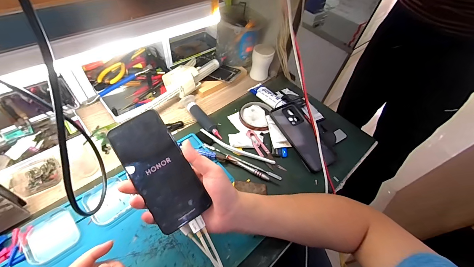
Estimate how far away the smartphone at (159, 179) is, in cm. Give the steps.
Opposite edges: (126, 121), (189, 222)
Physical span parallel to the image plane ≈ 16.0 cm
Span in the image = √((189 − 126)² + (222 − 121)²) = 119 px
Focal length ≈ 220 px
Depth = focal length × physical span ÷ span in the image = 220 × 16.0 ÷ 119 = 29.6 cm
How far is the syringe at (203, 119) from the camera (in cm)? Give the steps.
Opposite edges: (187, 95), (220, 139)
Physical span parallel to the image plane ≈ 12.1 cm
Span in the image = √((220 − 187)² + (139 − 95)²) = 55 px
Depth = focal length × physical span ÷ span in the image = 220 × 12.1 ÷ 55 = 48.4 cm
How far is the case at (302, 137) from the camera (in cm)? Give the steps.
Opposite edges: (284, 104), (328, 165)
Physical span parallel to the image plane ≈ 16.6 cm
Span in the image = √((328 − 284)² + (165 − 104)²) = 75 px
Depth = focal length × physical span ÷ span in the image = 220 × 16.6 ÷ 75 = 48.7 cm
